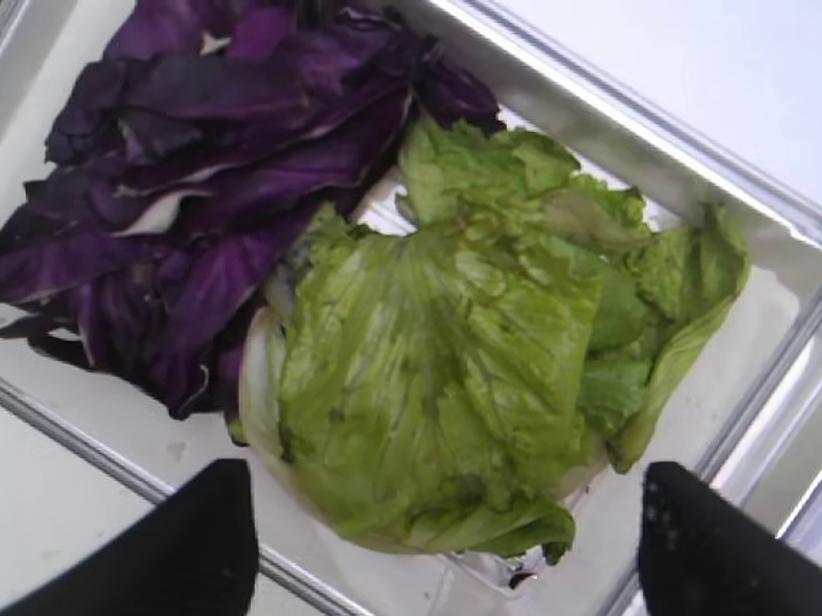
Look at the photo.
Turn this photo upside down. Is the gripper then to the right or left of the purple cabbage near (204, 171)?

left

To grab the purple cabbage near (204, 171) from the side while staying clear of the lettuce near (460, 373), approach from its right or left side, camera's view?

left

